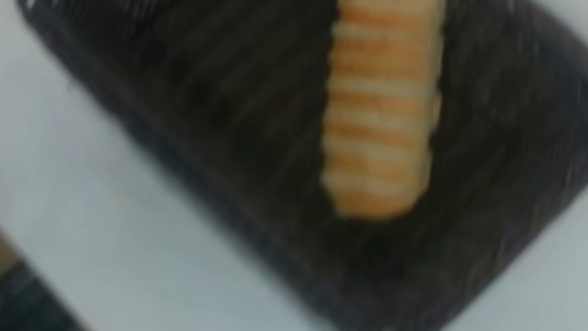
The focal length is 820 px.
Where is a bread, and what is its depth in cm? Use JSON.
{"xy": [382, 113], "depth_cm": 44.1}
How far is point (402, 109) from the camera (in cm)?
43.9
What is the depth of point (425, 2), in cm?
43.4
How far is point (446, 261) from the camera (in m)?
0.42
